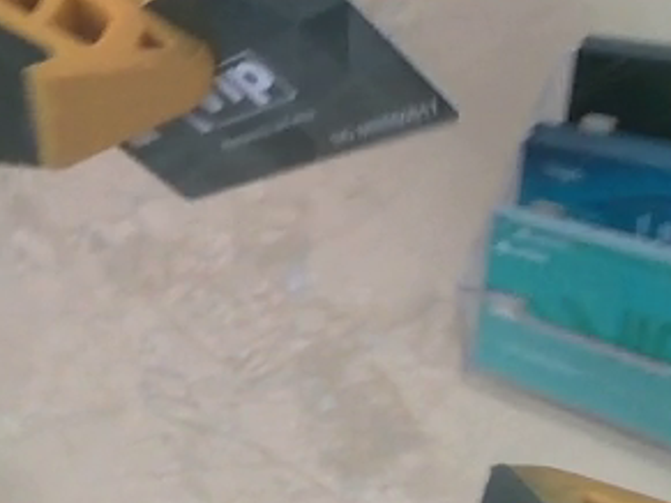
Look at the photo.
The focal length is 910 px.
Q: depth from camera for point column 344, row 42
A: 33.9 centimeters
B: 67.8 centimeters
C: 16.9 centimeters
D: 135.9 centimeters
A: C
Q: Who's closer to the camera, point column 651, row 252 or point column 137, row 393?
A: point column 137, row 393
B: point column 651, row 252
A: B
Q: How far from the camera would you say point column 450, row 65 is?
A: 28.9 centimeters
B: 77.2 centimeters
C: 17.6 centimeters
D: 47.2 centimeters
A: D
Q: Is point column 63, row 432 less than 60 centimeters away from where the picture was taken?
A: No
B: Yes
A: B
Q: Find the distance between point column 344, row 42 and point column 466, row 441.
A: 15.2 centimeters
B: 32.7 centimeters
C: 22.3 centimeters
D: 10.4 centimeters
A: C
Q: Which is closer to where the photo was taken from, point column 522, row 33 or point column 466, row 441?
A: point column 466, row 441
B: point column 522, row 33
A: A
